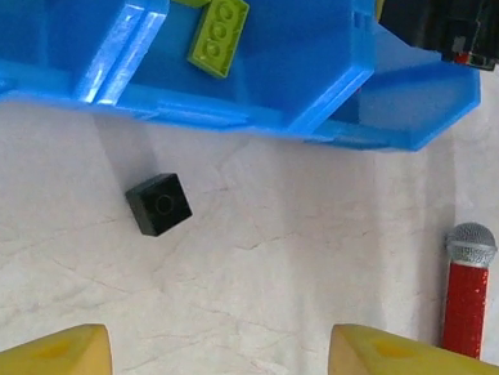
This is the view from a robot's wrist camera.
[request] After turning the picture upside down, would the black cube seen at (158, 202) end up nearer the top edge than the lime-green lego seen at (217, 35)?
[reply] Yes.
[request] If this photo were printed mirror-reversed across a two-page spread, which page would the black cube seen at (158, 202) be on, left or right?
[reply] Right.
